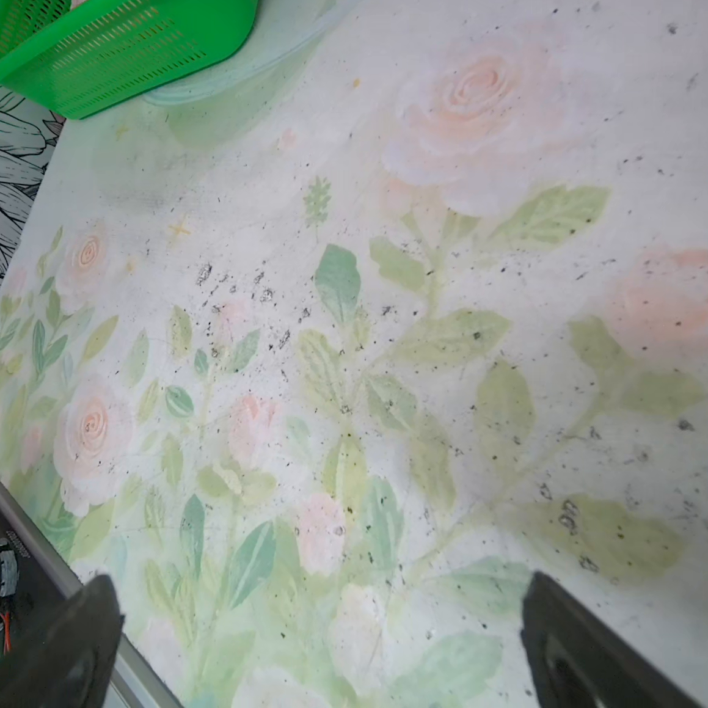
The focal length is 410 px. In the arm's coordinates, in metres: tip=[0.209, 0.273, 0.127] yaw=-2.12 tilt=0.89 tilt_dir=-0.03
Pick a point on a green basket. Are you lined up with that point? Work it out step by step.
Green basket: pixel (157, 27)
Spot straight below the gripper: (447, 539)
Offset right in the picture ≈ -0.184 m
Offset up in the picture ≈ 0.358 m
Picture right, in the arm's axes = (cos(yaw), sin(yaw)) = (cos(-2.12), sin(-2.12)) = (-0.522, -0.853)
Picture up, in the arm's axes = (-sin(yaw), cos(yaw)) = (0.853, -0.522)
Move = offset right × picture right + offset up × picture up = -0.184 × (-0.522, -0.853) + 0.358 × (0.853, -0.522) = (0.401, -0.030) m
Goal = tip + move = (0.209, 0.273) + (0.401, -0.030) = (0.610, 0.243) m
Distance to move = √(0.401² + (-0.030)²) = 0.402 m
Lined up (within 0.02 m)? 0.402 ≥ 0.02, so no
